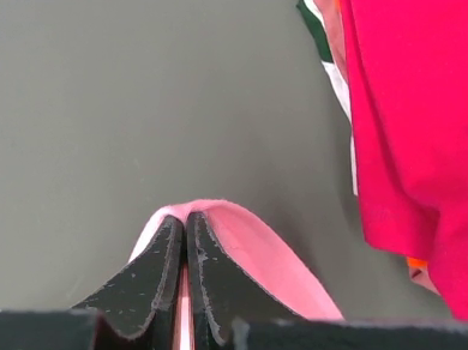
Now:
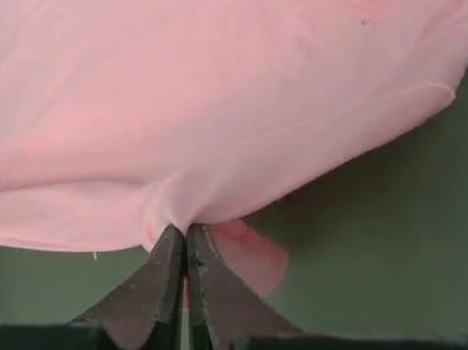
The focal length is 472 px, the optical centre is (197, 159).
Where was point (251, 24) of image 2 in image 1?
hidden
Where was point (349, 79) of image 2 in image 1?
out of view
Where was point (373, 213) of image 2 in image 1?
out of view
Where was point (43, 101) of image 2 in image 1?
out of view
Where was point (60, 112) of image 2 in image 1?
out of view
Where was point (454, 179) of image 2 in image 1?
out of view
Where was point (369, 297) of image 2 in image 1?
out of view
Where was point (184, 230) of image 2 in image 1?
on the gripper
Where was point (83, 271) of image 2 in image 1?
out of view
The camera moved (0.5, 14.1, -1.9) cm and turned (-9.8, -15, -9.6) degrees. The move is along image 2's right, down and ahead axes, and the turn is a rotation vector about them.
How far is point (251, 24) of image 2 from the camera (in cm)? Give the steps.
Same point in image 1: hidden, so can't triangulate
Depth by eye ≈ 34.2 cm
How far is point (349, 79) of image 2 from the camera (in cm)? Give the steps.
Same point in image 1: out of view, so can't triangulate
Depth by eye ≈ 29.2 cm
